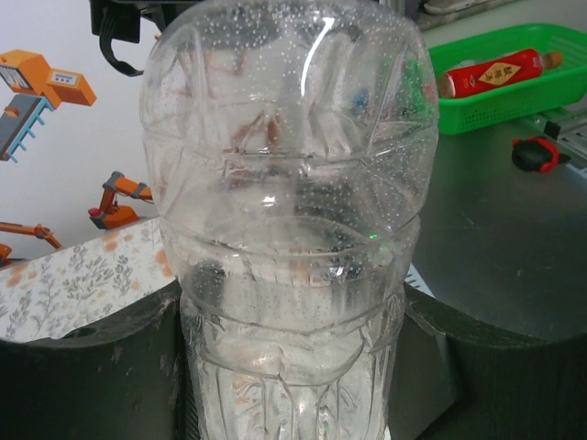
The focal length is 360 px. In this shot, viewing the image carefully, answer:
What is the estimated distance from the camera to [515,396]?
50mm

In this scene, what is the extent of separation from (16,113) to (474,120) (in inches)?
33.48

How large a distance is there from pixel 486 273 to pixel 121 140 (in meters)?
0.688

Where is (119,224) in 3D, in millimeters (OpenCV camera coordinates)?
(-397, 8, 833)

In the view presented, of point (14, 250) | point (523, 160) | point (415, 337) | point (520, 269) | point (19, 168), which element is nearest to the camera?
point (415, 337)

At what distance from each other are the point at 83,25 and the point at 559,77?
836 millimetres

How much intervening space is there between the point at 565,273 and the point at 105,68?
783mm

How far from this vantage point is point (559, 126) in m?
0.665

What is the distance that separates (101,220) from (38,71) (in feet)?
1.081

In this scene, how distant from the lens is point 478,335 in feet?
0.230

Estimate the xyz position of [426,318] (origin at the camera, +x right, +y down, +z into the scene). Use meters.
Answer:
(0.031, 0.023, 0.083)

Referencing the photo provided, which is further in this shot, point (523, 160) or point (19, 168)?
point (19, 168)

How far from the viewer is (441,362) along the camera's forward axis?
7.0 cm

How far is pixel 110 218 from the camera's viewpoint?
0.816 meters

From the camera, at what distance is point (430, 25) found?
0.797 metres

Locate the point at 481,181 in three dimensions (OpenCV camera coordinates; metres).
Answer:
(0.337, -0.068, 0.627)

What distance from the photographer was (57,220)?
78.4 cm

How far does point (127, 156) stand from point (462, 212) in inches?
25.51

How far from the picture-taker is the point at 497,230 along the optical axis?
0.550 m

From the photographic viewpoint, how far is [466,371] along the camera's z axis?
6.3 cm

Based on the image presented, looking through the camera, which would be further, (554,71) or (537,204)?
(554,71)

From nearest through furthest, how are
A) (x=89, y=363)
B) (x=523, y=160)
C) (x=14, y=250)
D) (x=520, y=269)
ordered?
(x=89, y=363) < (x=520, y=269) < (x=523, y=160) < (x=14, y=250)

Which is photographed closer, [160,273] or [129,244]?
[160,273]
